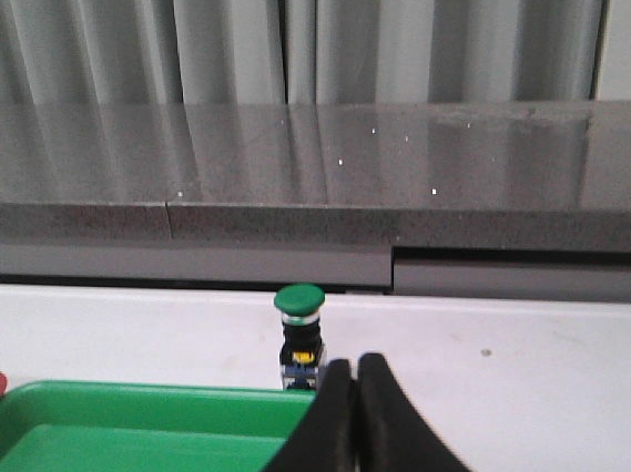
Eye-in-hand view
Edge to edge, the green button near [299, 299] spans 3.7 centimeters.
